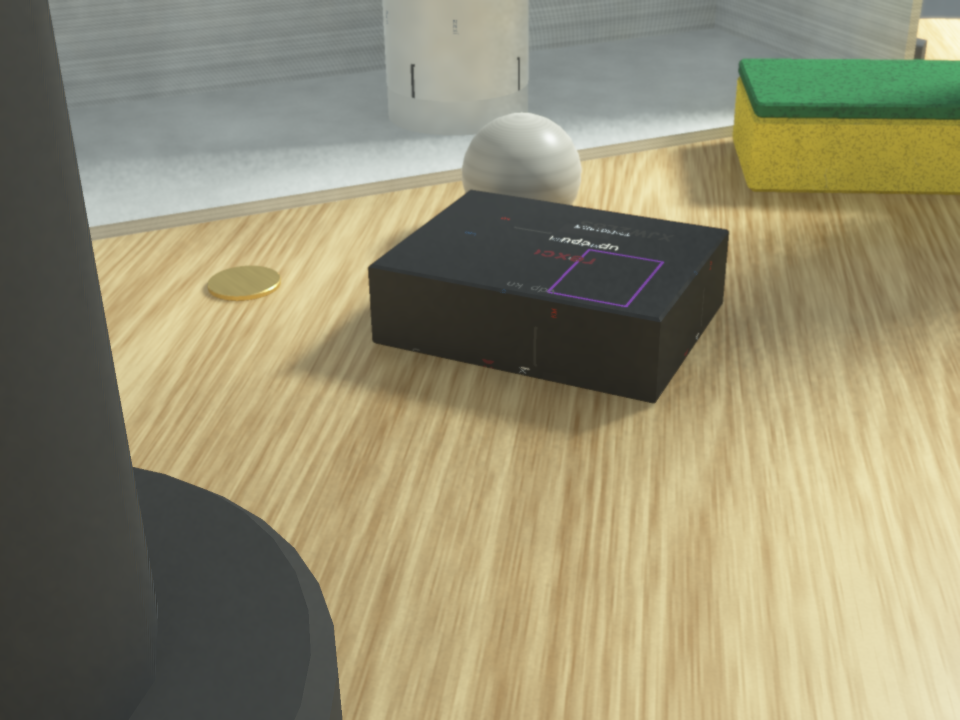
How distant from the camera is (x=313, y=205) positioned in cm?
46.9

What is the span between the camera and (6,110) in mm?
140

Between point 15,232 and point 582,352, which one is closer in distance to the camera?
point 15,232

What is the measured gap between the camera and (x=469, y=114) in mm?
521

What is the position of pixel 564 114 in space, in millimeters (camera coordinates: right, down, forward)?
(38, -111, 549)

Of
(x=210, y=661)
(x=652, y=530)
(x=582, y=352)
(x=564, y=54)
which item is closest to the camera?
(x=210, y=661)

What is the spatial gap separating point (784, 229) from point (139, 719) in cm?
32.0

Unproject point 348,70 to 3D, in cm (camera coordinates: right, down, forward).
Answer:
(-6.6, -14.6, 61.3)

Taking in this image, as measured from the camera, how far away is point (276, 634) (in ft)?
0.66

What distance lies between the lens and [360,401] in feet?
1.11

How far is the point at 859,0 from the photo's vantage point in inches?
22.54

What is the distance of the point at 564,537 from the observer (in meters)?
0.28

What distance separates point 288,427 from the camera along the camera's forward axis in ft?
1.07

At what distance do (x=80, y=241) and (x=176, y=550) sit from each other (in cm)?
7.7

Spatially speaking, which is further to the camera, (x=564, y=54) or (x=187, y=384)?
(x=564, y=54)

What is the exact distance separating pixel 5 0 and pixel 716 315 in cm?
27.6

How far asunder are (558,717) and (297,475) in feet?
0.34

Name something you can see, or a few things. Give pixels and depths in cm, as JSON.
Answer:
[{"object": "box", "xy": [552, 292], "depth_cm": 33.6}, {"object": "coin", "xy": [244, 283], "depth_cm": 40.2}]
